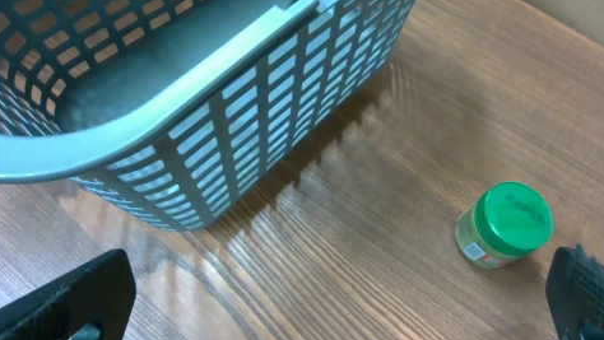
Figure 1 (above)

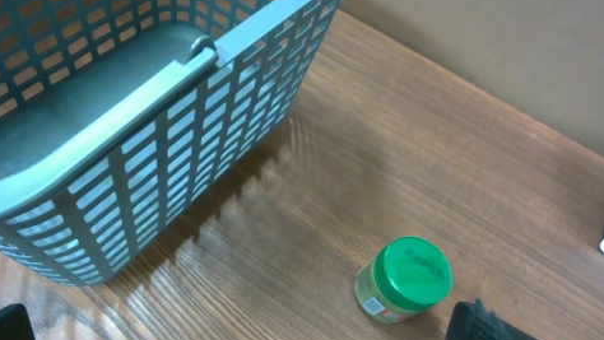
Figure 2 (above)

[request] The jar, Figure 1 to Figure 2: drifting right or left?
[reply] left
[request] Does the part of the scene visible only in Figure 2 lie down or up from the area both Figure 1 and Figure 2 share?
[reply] up
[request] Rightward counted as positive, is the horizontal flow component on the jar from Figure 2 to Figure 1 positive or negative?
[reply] positive
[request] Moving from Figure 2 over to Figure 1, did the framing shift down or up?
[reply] down
